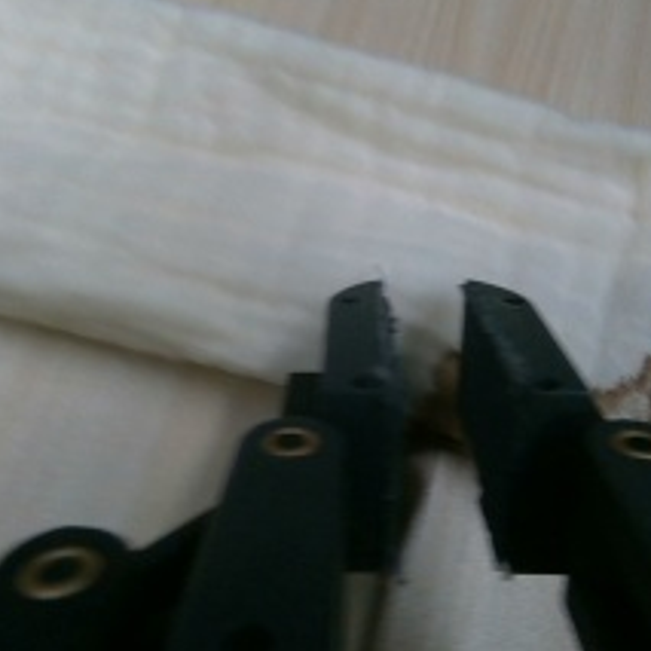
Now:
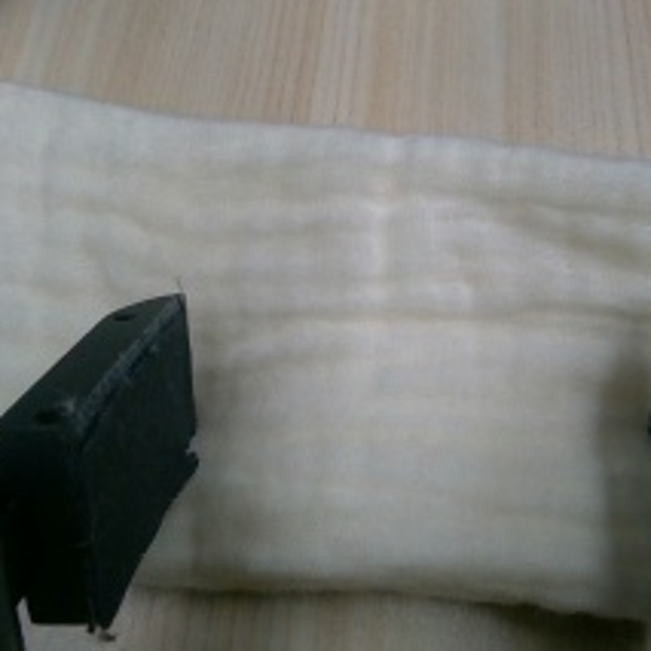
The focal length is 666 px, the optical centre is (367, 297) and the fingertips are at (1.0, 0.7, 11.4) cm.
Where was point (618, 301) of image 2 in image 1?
[332, 158]
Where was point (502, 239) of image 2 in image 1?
[246, 93]
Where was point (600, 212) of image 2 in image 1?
[323, 83]
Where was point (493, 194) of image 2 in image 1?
[244, 56]
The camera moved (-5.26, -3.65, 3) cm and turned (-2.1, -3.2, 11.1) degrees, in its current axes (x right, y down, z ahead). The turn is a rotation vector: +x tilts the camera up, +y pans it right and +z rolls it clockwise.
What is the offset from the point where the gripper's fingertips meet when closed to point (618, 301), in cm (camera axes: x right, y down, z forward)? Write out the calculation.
In image 1: (332, 158)
Lens distortion: small
With the camera's turn undone = (332, 158) rotated by (2.1, 3.2, -11.1) degrees = (340, 139)
Parallax in x = 340 − 618 = -278 px
Pixels from centre = 340 − 367 = -27 px
Depth = (focal length × move right − pixels from centre × move ahead) / parallax = (666 × (-5.26) − (-27) × 3) / (-278) = (-3503.16 − (-81)) / (-278) = -3422.16 / (-278) = 12.3 cm
Right of the camera = (x − centre x) × depth / focal length = (618 − 367) × 12.3 / 666 = 4.6 cm
Down from the camera = (y − centre y) × depth / focal length = (301 − 297) × 12.3 / 666 = 0.1 cm
Offset = (right, down, depth) − fingertips = (4.6, 0.1, 12.3) − (1.0, 0.7, 11.4) = (3.6, -0.6, 0.9) cm
Between the fingers? maybe
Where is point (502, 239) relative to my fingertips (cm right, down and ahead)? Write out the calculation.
In image 1: (246, 93)
Lens distortion: small
With the camera's turn undone = (246, 93) rotated by (2.1, 3.2, -11.1) degrees = (243, 92)
Parallax in x = 243 − 502 = -259 px
Pixels from centre = 243 − 367 = -124 px
Depth = (focal length × move right − pixels from centre × move ahead) / parallax = (666 × (-5.26) − (-124) × 3) / (-259) = (-3503.16 − (-372)) / (-259) = -3131.16 / (-259) = 12.1 cm
Right of the camera = (x − centre x) × depth / focal length = (502 − 367) × 12.1 / 666 = 2.5 cm
Down from the camera = (y − centre y) × depth / focal length = (239 − 297) × 12.1 / 666 = -1.1 cm
Offset = (right, down, depth) − fingertips = (2.5, -1.1, 12.1) − (1.0, 0.7, 11.4) = (1.5, -1.8, 0.7) cm
Between the fingers? maybe
